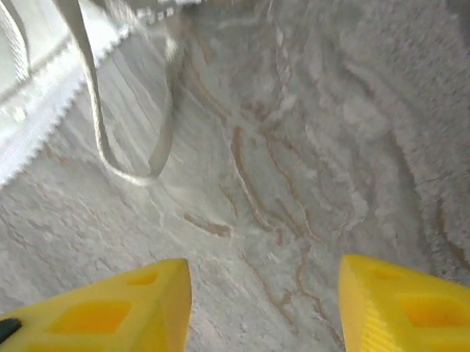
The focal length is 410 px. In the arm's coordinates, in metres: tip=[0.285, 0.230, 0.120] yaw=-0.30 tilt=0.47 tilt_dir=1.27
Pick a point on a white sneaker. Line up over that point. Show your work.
White sneaker: pixel (15, 38)
Spot straight below the gripper: (264, 201)
Offset right in the picture ≈ -0.072 m
Offset up in the picture ≈ 0.063 m
Picture right, in the arm's axes = (cos(yaw), sin(yaw)) = (cos(-0.30), sin(-0.30)) = (0.955, -0.296)
Picture up, in the arm's axes = (-sin(yaw), cos(yaw)) = (0.296, 0.955)
Move = offset right × picture right + offset up × picture up = -0.072 × (0.955, -0.296) + 0.063 × (0.296, 0.955) = (-0.050, 0.081) m
Goal = tip + move = (0.285, 0.230) + (-0.050, 0.081) = (0.235, 0.311) m
Length of the move = √((-0.050)² + 0.081²) = 0.095 m
Lined up before moving (within 0.02 m)? 0.095 ≥ 0.02, so no
